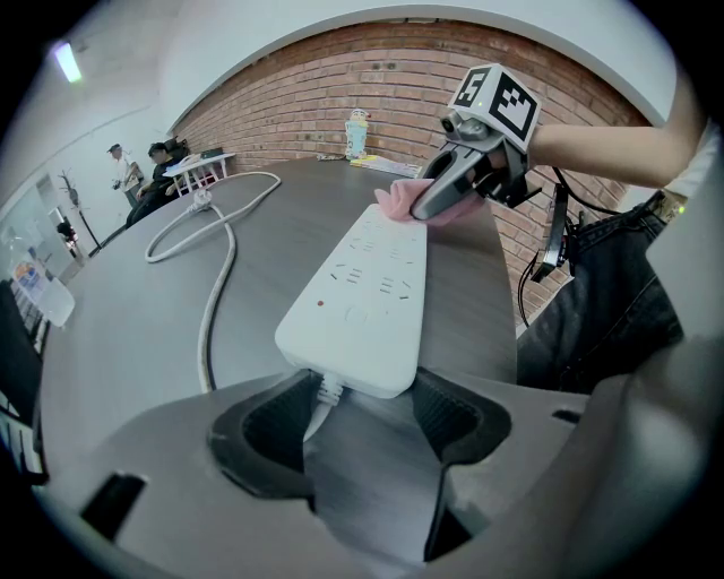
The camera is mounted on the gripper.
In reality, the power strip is 8.3 cm wide.
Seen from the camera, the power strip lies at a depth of 11.7 cm.
